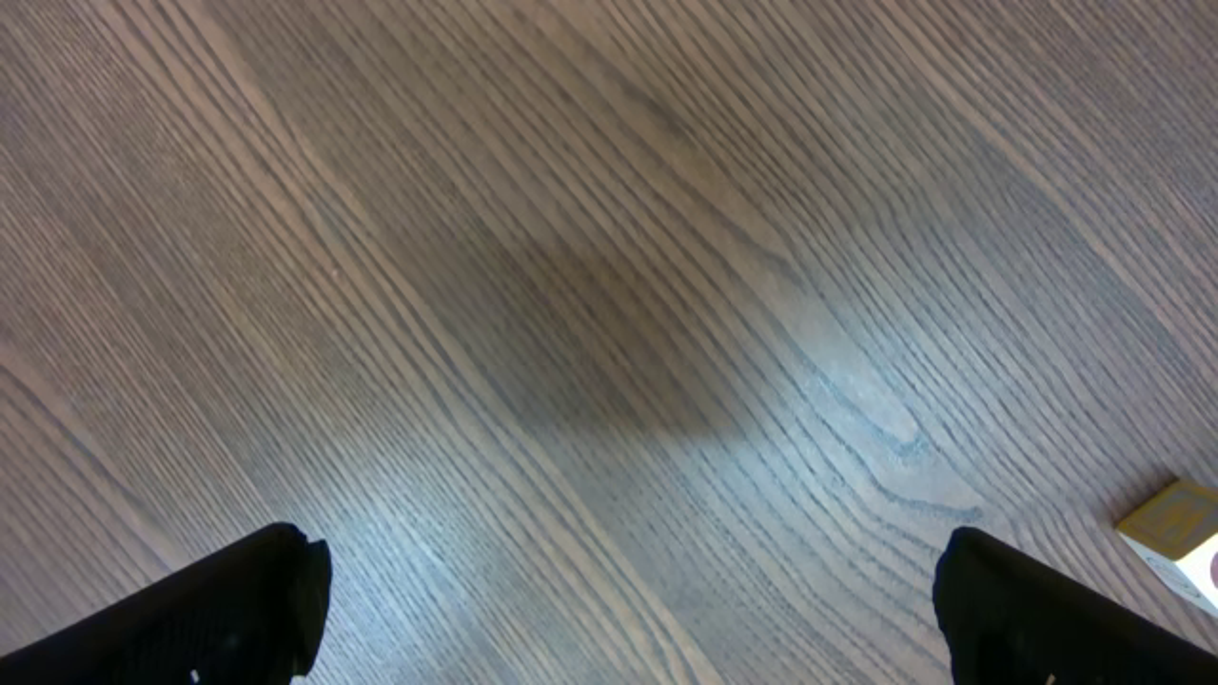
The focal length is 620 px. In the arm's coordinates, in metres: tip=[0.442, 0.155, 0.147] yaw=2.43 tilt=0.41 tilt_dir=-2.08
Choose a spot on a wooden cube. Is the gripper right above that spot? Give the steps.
Wooden cube: at (1169, 531)
Going straight down, the gripper lands at: (640, 405)
Gap right in the image ≈ 0.183 m
Gap up in the image ≈ -0.036 m
Image right, in the arm's axes = (cos(yaw), sin(yaw)) = (cos(2.43), sin(2.43)) = (-0.757, 0.653)
Image up, in the arm's axes = (-sin(yaw), cos(yaw)) = (-0.653, -0.757)
Move = gap right × image right + gap up × image up = 0.183 × (-0.757, 0.653) + (-0.036) × (-0.653, -0.757) = (-0.115, 0.147) m
New position = tip + move = (0.442, 0.155) + (-0.115, 0.147) = (0.327, 0.302) m
Length of the move = √((-0.115)² + 0.147²) = 0.187 m
Lined up (within 0.02 m)? 0.187 ≥ 0.02, so no
